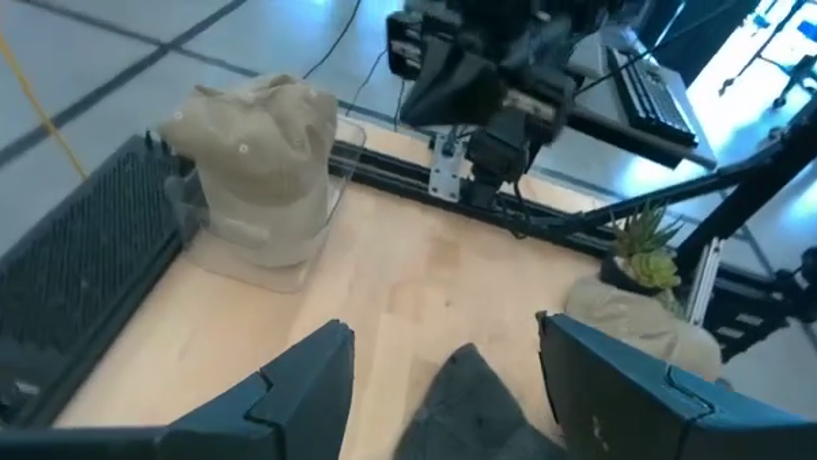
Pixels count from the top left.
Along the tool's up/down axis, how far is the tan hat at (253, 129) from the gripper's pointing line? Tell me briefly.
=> It's 0.019 m up.
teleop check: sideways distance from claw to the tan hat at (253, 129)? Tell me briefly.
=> 0.157 m to the left or so.
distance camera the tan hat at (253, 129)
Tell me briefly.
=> Around 0.426 m.
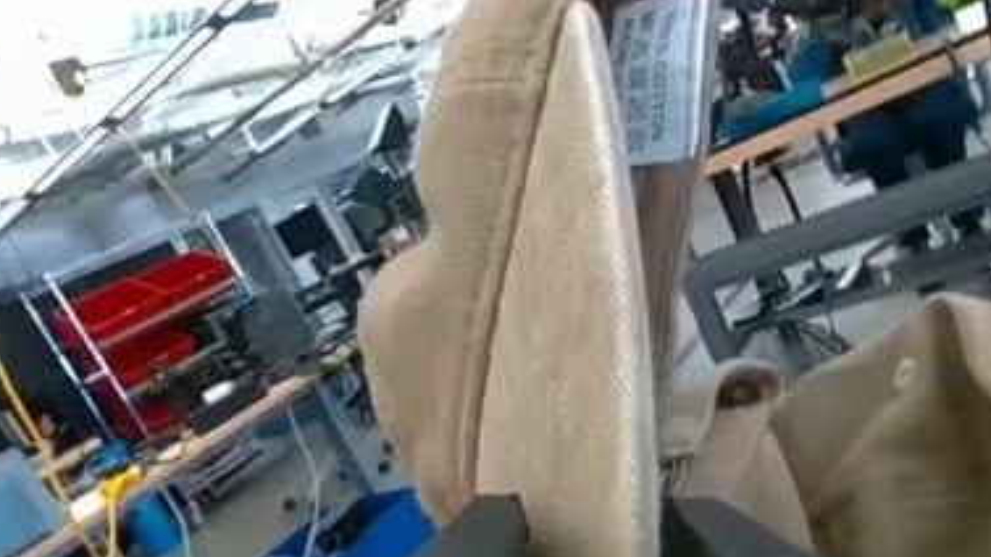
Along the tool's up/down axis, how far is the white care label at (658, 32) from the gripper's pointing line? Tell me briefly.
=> It's 0.059 m up.
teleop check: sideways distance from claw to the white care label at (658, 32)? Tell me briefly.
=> 0.011 m to the right or so.
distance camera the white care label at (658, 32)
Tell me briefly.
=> Around 0.123 m.
